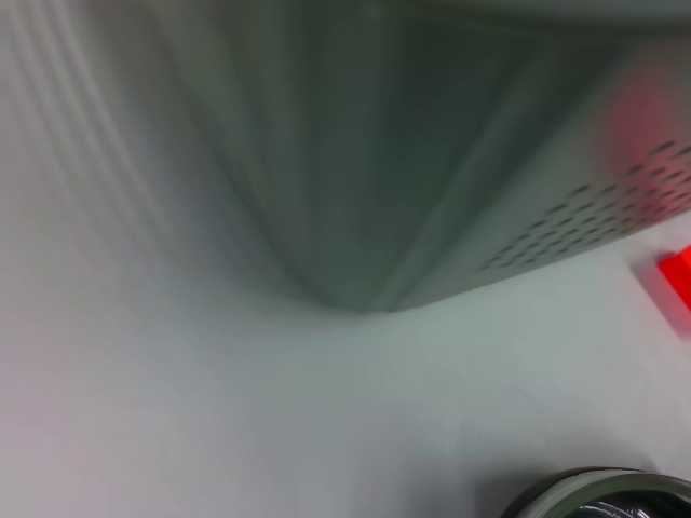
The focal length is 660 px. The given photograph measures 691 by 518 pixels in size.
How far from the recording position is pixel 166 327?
225mm

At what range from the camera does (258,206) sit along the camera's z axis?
0.233 metres

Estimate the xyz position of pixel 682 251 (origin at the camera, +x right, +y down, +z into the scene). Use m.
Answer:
(0.117, -0.004, 0.225)

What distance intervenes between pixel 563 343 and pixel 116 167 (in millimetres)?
170

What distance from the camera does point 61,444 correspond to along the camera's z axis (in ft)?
0.702

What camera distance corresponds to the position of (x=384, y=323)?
0.229m

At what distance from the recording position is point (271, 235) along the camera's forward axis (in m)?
0.234

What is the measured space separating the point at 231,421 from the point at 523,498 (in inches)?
3.86

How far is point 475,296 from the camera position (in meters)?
0.233

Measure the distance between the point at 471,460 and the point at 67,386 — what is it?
0.445ft

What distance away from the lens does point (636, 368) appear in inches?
9.06

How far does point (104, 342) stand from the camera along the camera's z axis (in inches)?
8.75

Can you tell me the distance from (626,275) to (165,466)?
172mm

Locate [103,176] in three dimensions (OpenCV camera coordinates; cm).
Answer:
(-8.4, -3.1, 23.6)

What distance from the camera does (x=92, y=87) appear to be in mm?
244

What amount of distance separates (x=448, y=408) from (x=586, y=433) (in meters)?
0.047

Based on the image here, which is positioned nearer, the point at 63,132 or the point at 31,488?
the point at 31,488

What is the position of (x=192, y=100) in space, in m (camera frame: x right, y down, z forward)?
(-0.054, -0.060, 0.243)

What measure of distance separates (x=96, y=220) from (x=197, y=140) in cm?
4.5
